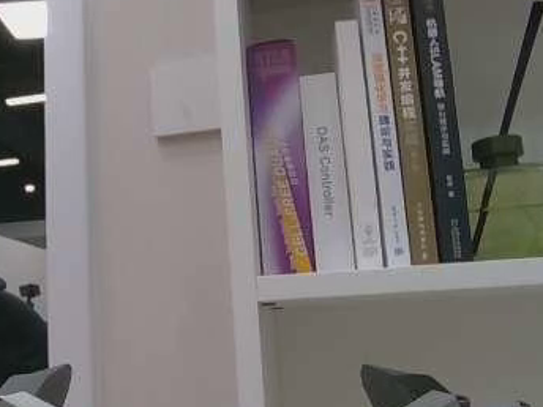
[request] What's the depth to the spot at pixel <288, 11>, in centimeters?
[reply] roughly 73.1 centimeters
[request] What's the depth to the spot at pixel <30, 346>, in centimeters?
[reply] roughly 273.7 centimeters
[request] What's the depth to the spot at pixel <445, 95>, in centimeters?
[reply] roughly 51.4 centimeters
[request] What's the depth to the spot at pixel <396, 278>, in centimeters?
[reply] roughly 43.5 centimeters
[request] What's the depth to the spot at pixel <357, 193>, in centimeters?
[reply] roughly 50.4 centimeters
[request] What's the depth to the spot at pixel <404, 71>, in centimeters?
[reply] roughly 52.0 centimeters
